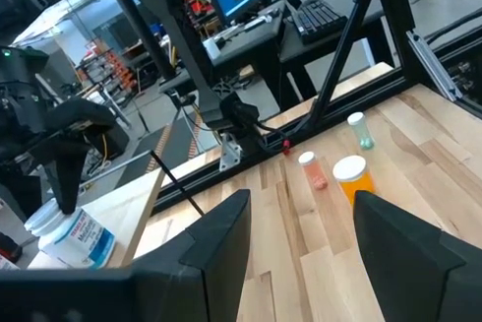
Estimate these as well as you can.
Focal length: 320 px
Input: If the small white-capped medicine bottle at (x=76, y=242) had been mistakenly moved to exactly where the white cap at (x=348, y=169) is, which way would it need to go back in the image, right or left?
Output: left
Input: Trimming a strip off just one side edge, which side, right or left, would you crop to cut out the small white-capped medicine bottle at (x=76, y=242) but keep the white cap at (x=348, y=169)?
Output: left
